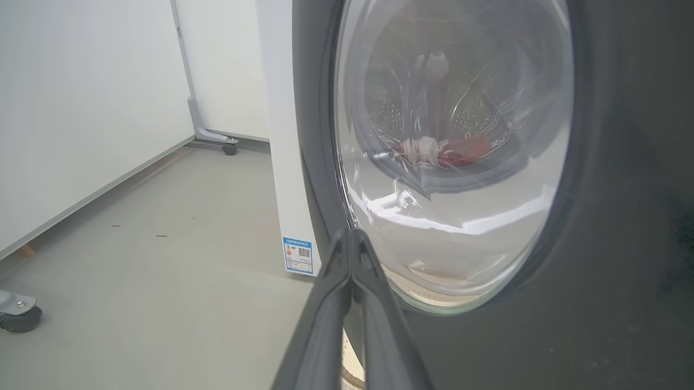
How far do you reckon the point at (278,318) is from the point at (58,367)?
1: 17.1 cm 2: 31.0 cm
2
Find the distance between the point at (58,367) and the camera.
1: 33.6 cm 2: 19.0 cm
1
please estimate depth for the point at (278,318)
1: 5.6 cm 2: 48.6 cm 3: 11.5 cm 4: 23.6 cm
2
